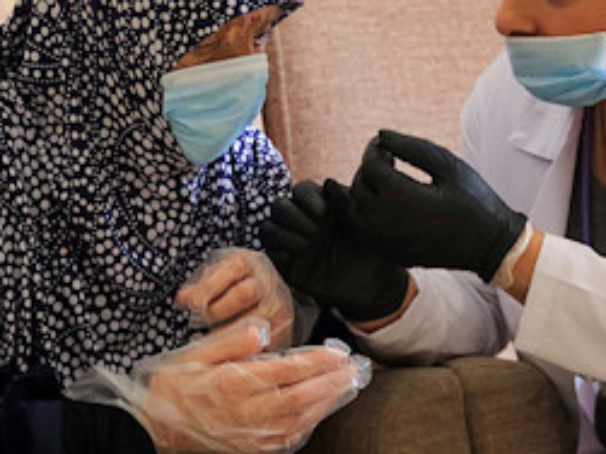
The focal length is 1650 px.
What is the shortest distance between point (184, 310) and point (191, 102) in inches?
9.0

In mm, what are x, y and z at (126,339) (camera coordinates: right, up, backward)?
(-169, -108, -1610)

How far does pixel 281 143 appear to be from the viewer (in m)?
2.23

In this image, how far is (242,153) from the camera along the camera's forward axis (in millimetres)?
1735

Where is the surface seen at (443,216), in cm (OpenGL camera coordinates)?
(13, 1, -148)

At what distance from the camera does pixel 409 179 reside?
4.94ft

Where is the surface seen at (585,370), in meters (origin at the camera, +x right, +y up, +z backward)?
(0.26, -0.13, -1.51)

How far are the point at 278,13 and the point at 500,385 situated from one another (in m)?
0.43

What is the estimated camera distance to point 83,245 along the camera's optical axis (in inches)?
62.1

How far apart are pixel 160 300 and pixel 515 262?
36 cm

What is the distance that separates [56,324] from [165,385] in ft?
0.48

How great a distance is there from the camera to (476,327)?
175 cm

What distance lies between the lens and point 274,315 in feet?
5.28

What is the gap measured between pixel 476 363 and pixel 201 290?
0.99 feet

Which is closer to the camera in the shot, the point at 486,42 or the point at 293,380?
the point at 293,380

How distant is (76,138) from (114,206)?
0.07 m

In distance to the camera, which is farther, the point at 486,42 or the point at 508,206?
the point at 486,42

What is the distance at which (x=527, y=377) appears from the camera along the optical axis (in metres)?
1.65

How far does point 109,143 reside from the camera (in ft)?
5.21

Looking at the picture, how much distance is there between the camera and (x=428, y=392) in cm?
159

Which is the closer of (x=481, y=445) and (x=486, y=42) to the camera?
(x=481, y=445)
